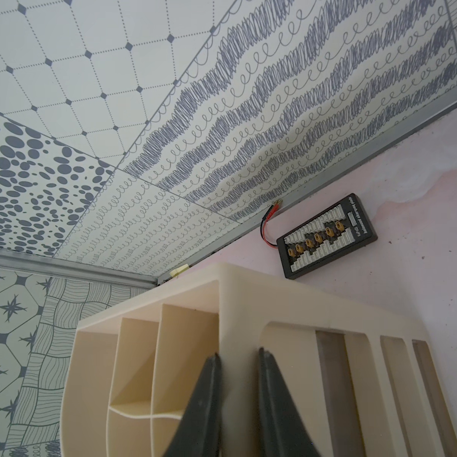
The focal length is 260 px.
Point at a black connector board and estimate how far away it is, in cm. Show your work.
Position in the image: (337, 230)
Endpoints: (280, 257), (366, 215)
Size in the image = sqrt((366 - 280)^2 + (257 - 215)^2) = 96 px
Real size ≈ 14.1 cm
Distance from the camera = focal length * real size / size in the image = 260 * 14.1 / 96 = 38.2 cm
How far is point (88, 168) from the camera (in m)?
0.395
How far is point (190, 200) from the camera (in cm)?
48.4
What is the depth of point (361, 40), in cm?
27.6
